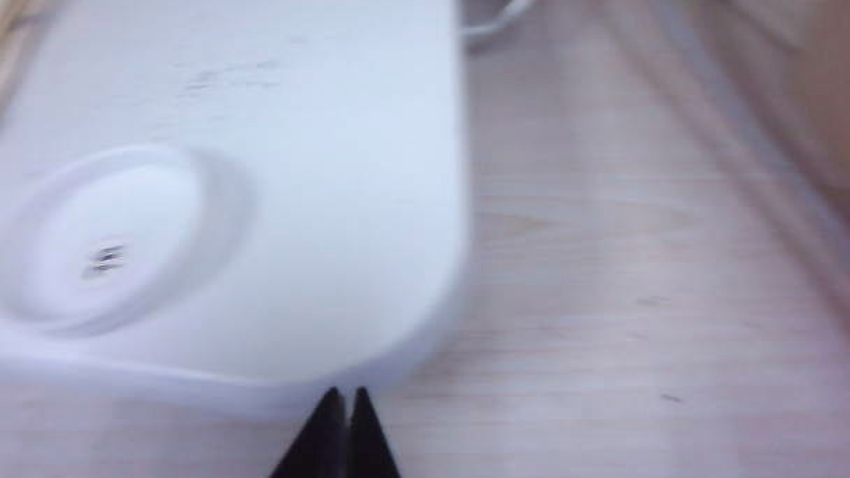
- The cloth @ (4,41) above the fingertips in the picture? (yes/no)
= Yes.
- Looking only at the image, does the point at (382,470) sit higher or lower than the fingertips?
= Lower.
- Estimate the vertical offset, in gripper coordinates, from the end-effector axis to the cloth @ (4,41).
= Down: 24 millimetres.
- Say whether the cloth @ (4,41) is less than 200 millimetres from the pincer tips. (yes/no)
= No.
